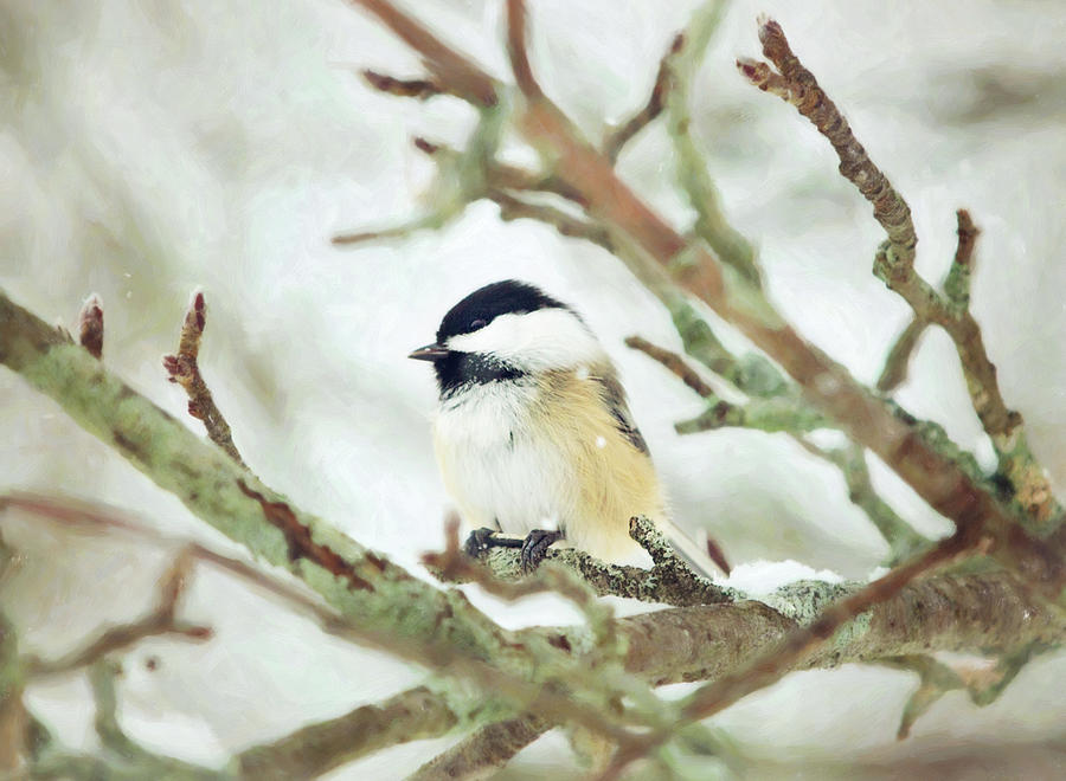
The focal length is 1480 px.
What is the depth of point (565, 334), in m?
0.44
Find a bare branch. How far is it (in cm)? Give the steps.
Location: (836, 135)
Endpoints: (761, 21), (912, 265)
Span in pixels = √((912 - 761)² + (265 - 21)²) = 287 px
Actual span ≈ 5.6 cm
Depth = focal length × actual span / span in pixels = 1480 × 5.6 / 287 = 28.9 cm
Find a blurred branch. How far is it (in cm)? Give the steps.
Location: (134, 628)
Endpoints: (32, 678), (184, 591)
Span in pixels = √((184 - 32)² + (678 - 591)²) = 175 px
Actual span ≈ 3.5 cm
Depth = focal length × actual span / span in pixels = 1480 × 3.5 / 175 = 29.6 cm
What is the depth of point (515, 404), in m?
0.42
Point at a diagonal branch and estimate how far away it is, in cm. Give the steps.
Location: (907, 279)
Endpoints: (765, 20), (1057, 524)
Span in pixels = √((1057 - 765)² + (524 - 20)²) = 582 px
Actual span ≈ 12.5 cm
Depth = focal length × actual span / span in pixels = 1480 × 12.5 / 582 = 31.8 cm
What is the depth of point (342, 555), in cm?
24.6
